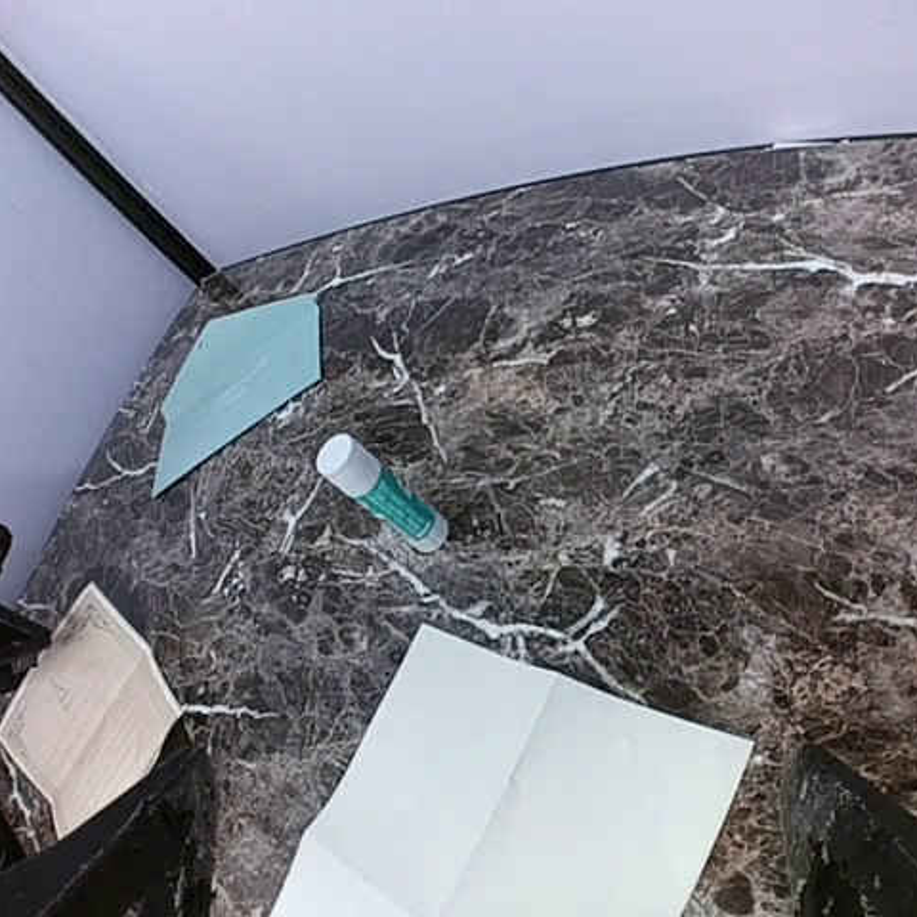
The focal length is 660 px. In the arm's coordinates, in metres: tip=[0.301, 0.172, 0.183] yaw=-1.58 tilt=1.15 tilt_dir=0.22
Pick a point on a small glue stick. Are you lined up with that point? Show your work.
Small glue stick: pixel (348, 467)
Going straight down, the gripper lands at: (704, 835)
Offset right in the picture ~ -0.129 m
Offset up in the picture ~ 0.168 m
Picture right, in the arm's axes = (cos(yaw), sin(yaw)) = (cos(-1.58), sin(-1.58)) = (-0.009, -1.000)
Picture up, in the arm's axes = (-sin(yaw), cos(yaw)) = (1.000, -0.009)
Move = offset right * picture right + offset up * picture up = -0.129 * (-0.009, -1.000) + 0.168 * (1.000, -0.009) = (0.169, 0.127) m
Target = tip + move = (0.301, 0.172) + (0.169, 0.127) = (0.470, 0.299) m
Length of the move = sqrt(0.169**2 + 0.127**2) = 0.211 m
Lined up (within 0.02 m)? 0.211 >= 0.02, so no
